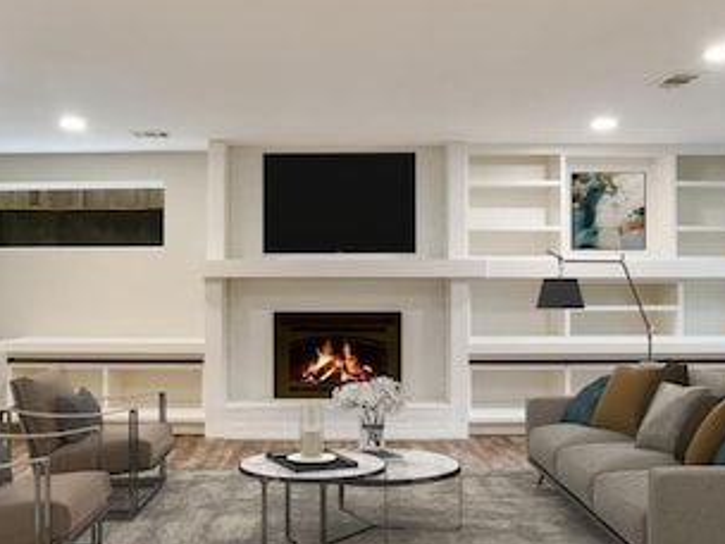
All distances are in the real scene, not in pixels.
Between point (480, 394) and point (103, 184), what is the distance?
13.3 feet

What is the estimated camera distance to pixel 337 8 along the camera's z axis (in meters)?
3.68

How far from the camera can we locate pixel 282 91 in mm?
5221

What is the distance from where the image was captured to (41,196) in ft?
25.3

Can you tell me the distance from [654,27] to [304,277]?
3.68 meters

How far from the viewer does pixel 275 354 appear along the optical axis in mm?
7057

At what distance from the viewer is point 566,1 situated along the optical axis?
3650 mm

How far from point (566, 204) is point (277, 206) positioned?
2.55 meters

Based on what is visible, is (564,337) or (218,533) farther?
(564,337)

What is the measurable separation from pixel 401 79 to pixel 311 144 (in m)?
2.17

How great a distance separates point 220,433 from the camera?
678cm

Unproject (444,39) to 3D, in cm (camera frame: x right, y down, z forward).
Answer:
(42, -119, 416)

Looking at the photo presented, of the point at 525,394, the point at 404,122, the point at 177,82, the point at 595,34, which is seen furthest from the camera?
the point at 525,394

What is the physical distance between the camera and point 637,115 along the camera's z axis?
600 centimetres

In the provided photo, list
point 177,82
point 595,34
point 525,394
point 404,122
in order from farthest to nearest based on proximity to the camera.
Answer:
point 525,394
point 404,122
point 177,82
point 595,34

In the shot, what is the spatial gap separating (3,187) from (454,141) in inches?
169

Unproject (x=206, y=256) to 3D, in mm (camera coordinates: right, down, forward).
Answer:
(-1443, -139, 7329)

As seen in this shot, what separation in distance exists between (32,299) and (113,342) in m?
1.13

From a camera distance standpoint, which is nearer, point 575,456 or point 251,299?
point 575,456

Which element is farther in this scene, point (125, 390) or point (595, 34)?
point (125, 390)

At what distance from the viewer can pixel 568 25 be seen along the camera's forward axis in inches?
156

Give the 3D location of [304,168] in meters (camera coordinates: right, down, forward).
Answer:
(-0.52, -0.91, 7.06)

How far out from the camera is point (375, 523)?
14.1 feet
